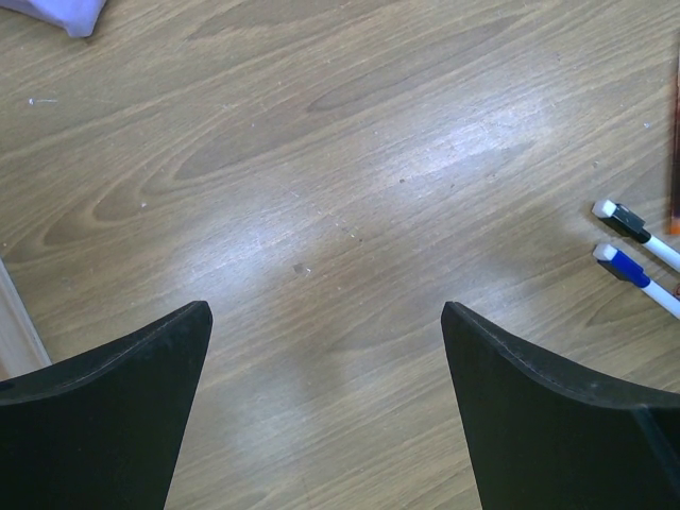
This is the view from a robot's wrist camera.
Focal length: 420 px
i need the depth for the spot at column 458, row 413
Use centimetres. I'd estimate 28.1 centimetres.
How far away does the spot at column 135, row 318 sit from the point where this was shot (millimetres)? Looks like 267 millimetres.
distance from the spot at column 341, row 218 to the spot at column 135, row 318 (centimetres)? I get 14.8 centimetres.
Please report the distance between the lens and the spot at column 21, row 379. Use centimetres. Close to 8.2 centimetres.
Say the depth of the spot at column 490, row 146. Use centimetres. Roughly 27.7 centimetres.
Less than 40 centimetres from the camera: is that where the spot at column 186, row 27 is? yes
